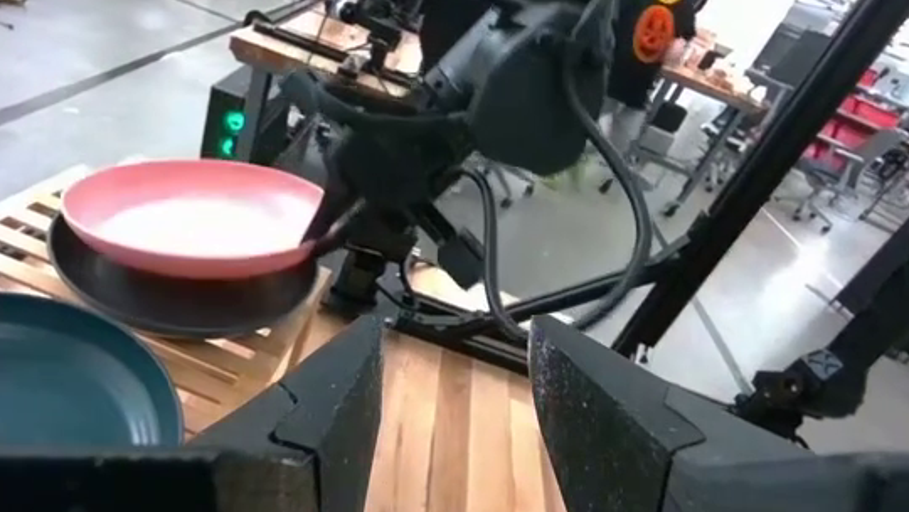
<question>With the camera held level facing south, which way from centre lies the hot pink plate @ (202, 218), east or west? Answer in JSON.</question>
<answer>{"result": "east"}</answer>
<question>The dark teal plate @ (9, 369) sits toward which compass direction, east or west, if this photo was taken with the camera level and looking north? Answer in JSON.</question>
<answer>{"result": "west"}</answer>
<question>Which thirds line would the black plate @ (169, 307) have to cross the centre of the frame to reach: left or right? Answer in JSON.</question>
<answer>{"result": "right"}</answer>
